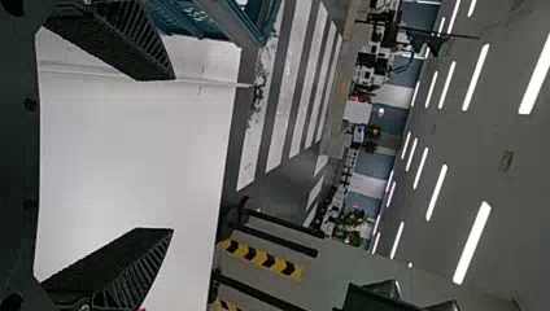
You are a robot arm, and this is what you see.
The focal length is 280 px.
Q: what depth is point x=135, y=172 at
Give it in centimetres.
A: Approx. 42.6 centimetres.
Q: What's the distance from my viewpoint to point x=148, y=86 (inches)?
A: Approx. 16.0 inches.
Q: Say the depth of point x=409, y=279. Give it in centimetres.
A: Approx. 265.7 centimetres.
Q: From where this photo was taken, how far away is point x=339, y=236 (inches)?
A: Approx. 401.0 inches.
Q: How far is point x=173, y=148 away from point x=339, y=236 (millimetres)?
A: Approx. 10448 millimetres.
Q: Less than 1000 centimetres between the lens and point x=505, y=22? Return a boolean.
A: True
